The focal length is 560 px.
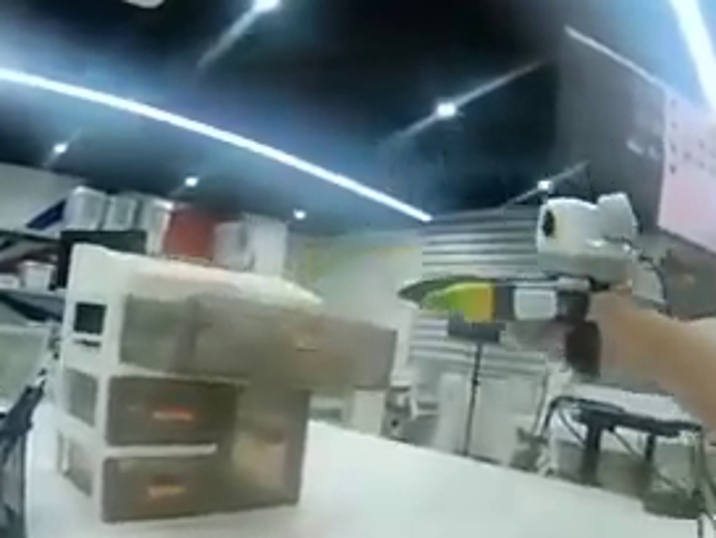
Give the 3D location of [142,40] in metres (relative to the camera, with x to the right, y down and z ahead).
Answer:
(-1.305, -1.524, 3.153)

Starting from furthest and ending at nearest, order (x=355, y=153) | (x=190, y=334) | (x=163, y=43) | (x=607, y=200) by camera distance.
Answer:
(x=355, y=153) > (x=163, y=43) > (x=607, y=200) > (x=190, y=334)

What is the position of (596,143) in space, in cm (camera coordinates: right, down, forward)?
(45.8, -26.0, 98.5)

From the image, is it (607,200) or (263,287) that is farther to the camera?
(263,287)

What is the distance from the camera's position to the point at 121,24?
2954 mm

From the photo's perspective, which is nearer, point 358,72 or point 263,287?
point 263,287

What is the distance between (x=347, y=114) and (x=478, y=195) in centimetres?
186.1

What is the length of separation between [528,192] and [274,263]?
291.3cm

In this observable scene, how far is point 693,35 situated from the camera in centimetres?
210.7

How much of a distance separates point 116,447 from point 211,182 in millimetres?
5546

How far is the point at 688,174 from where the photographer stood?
1.092m

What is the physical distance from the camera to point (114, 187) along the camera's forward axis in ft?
18.462

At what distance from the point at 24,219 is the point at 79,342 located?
5.170 meters

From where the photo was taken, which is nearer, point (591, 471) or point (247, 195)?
point (591, 471)

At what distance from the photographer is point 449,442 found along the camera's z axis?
514.4cm

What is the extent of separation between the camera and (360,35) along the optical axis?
123.24 inches

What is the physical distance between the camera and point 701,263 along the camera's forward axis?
1.765m

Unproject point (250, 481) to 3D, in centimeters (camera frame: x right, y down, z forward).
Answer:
(-10.6, 20.9, 51.1)

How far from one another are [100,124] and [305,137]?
1765mm

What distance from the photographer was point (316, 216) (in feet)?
20.996

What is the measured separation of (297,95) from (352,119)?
1.665ft

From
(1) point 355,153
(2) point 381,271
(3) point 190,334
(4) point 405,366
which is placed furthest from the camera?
(2) point 381,271

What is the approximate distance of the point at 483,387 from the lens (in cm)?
527.2
